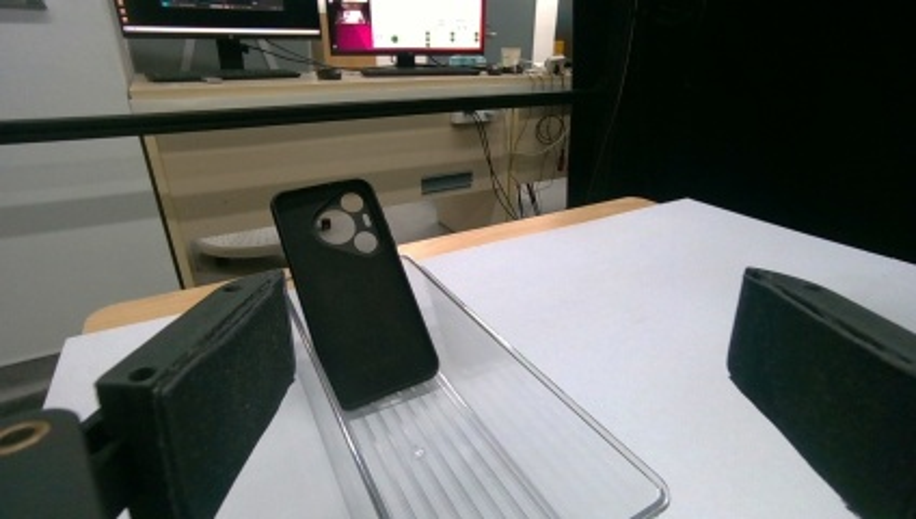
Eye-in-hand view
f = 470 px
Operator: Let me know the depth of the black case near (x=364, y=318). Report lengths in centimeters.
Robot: 34 cm.
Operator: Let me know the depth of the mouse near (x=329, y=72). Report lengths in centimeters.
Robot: 149 cm.
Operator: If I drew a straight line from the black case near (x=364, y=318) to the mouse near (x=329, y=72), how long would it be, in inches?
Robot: 54 in.
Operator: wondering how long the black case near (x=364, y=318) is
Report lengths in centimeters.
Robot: 17 cm.
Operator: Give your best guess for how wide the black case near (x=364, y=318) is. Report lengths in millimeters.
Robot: 76 mm.
